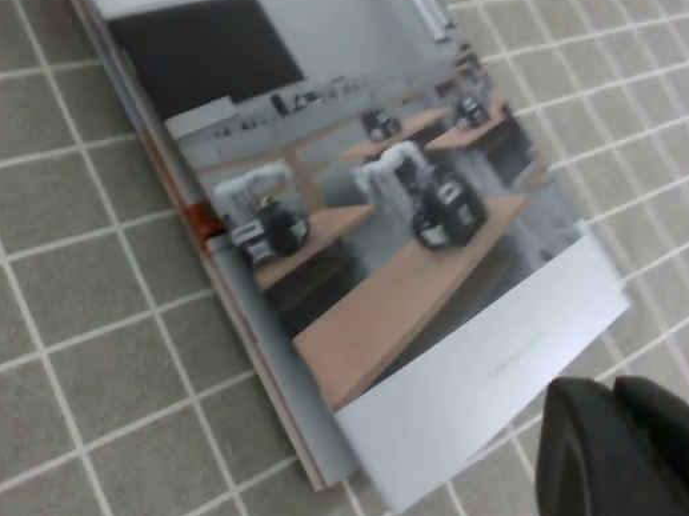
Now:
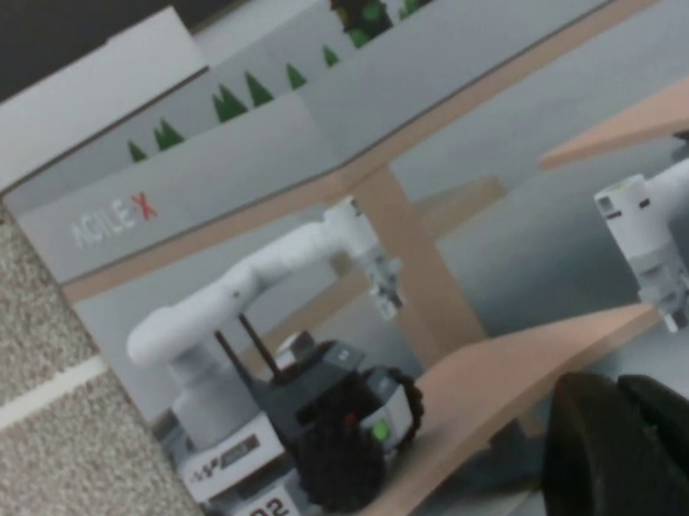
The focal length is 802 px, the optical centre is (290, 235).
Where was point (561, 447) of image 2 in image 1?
on the gripper
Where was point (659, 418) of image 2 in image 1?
on the gripper
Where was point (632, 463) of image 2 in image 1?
on the gripper
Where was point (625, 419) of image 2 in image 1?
on the gripper
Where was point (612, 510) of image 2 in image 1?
on the gripper
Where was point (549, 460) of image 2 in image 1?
on the gripper
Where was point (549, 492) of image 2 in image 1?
on the gripper
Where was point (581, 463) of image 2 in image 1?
on the gripper
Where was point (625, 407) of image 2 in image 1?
on the gripper
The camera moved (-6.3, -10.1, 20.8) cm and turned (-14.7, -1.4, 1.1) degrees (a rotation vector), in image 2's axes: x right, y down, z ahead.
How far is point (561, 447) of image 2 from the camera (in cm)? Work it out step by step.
Same point in image 1: it moves with the camera, so can't triangulate
Estimated depth ≈ 10.6 cm
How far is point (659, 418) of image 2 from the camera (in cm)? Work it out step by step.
Same point in image 1: it moves with the camera, so can't triangulate
Estimated depth ≈ 9.6 cm
